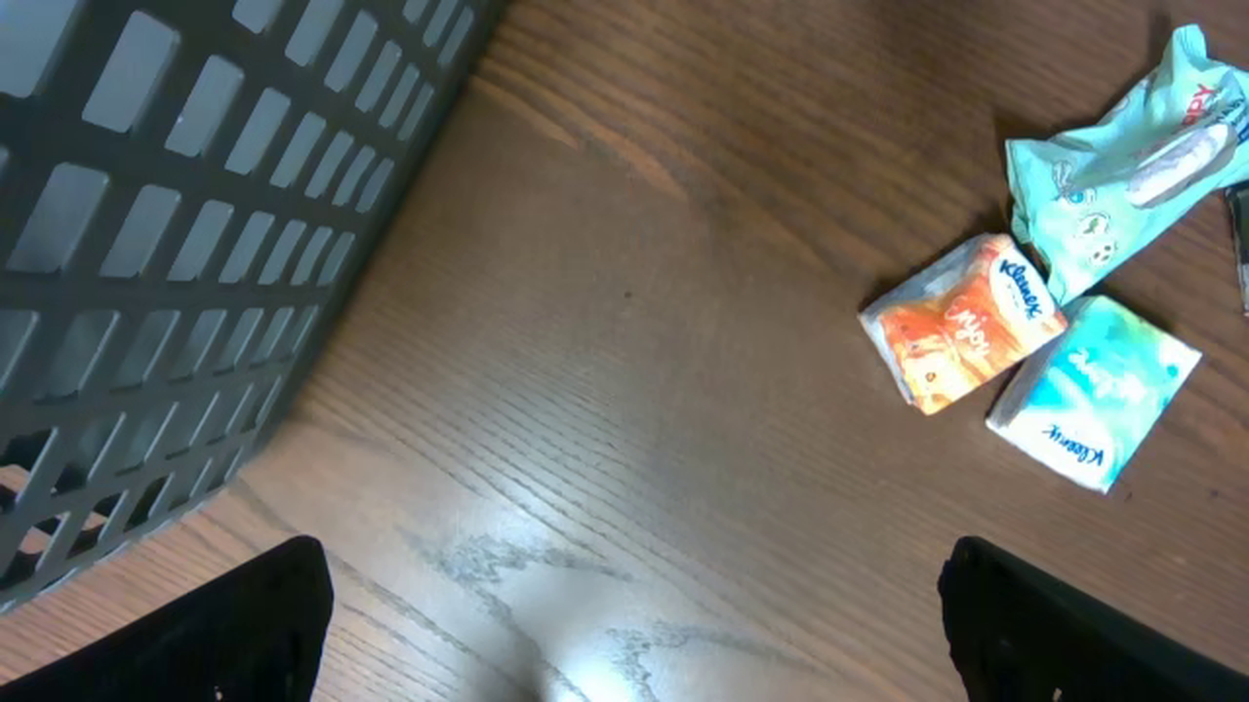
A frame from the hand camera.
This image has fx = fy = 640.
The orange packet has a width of 2.9 inches.
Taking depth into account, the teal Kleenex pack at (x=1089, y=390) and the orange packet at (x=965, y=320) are 2.5 inches apart.
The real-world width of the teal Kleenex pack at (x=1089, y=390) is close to 2.2 inches.
